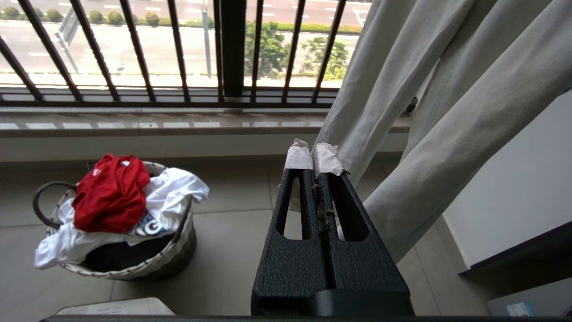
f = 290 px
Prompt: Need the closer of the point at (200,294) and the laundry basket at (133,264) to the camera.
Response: The nearer one is the laundry basket at (133,264).

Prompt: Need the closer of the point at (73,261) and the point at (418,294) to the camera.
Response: The nearer one is the point at (73,261).

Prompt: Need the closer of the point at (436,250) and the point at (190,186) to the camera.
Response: The nearer one is the point at (190,186).

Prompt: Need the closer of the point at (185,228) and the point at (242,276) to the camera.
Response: The nearer one is the point at (185,228).

